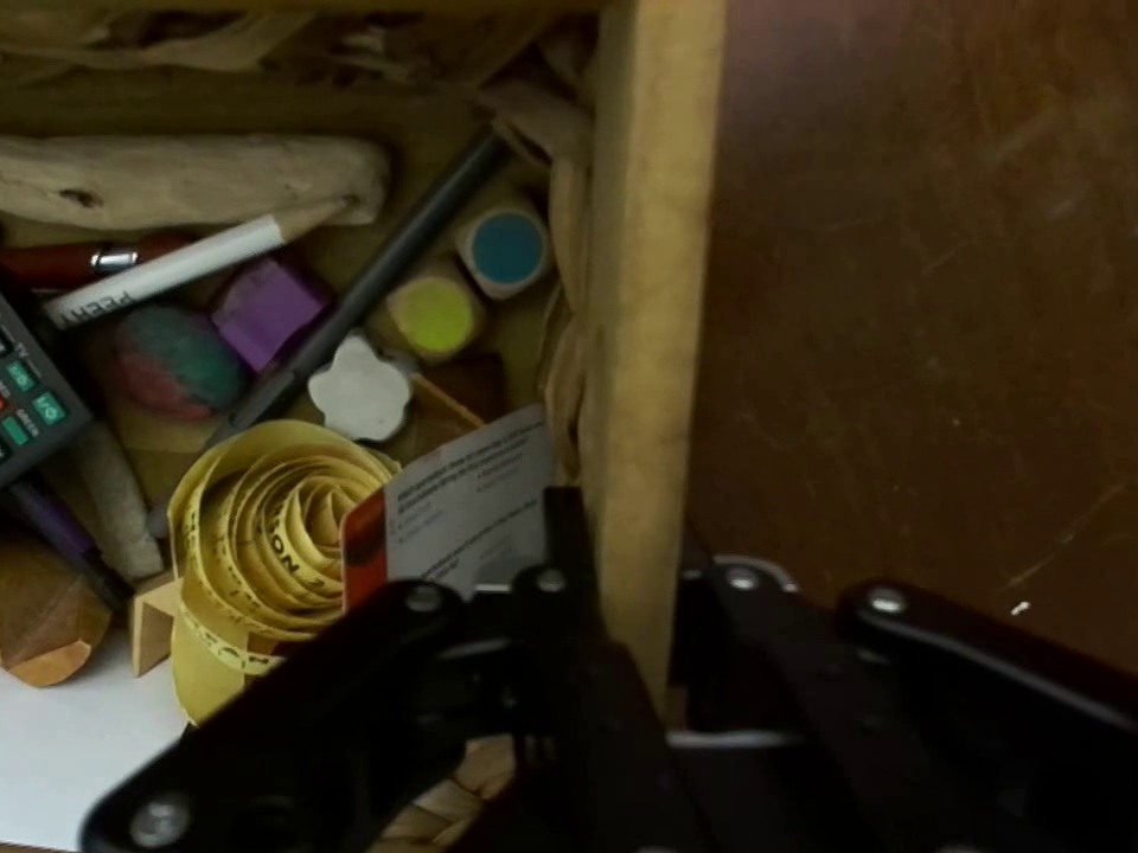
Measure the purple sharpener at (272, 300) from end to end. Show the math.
True size ≈ 2.5 cm
Endpoints: (230, 345), (299, 272)
Size in the image = √((299 − 230)² + (345 − 272)²) = 100 px
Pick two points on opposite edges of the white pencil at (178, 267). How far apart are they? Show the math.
True size ≈ 8.2 cm
Endpoints: (50, 317), (353, 199)
Size in the image = √((353 − 50)² + (317 − 199)²) = 325 px
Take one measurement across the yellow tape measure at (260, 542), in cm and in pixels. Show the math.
True size ≈ 7.2 cm
Endpoints: (190, 717), (309, 424)
Size in the image = √((309 − 190)² + (717 − 424)²) = 316 px
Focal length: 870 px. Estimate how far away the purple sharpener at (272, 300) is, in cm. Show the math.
Distance = focal length × true size ÷ size in the image = 870 × 2.5 ÷ 100 = 21.8 cm
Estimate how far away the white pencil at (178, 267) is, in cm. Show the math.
Distance = focal length × true size ÷ size in the image = 870 × 8.2 ÷ 325 = 22.0 cm
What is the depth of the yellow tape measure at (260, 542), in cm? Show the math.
Distance = focal length × true size ÷ size in the image = 870 × 7.2 ÷ 316 = 19.8 cm
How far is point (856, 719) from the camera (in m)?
0.091
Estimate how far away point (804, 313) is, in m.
0.230
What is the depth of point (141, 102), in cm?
21.8
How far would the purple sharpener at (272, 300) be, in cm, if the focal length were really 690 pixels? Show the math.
Distance = focal length × true size ÷ size in the image = 690 × 2.5 ÷ 100 = 17.2 cm
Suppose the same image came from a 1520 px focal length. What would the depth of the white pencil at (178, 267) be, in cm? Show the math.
Distance = focal length × true size ÷ size in the image = 1520 × 8.2 ÷ 325 = 38.4 cm
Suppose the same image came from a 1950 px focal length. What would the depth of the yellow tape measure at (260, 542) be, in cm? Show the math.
Distance = focal length × true size ÷ size in the image = 1950 × 7.2 ÷ 316 = 44.4 cm
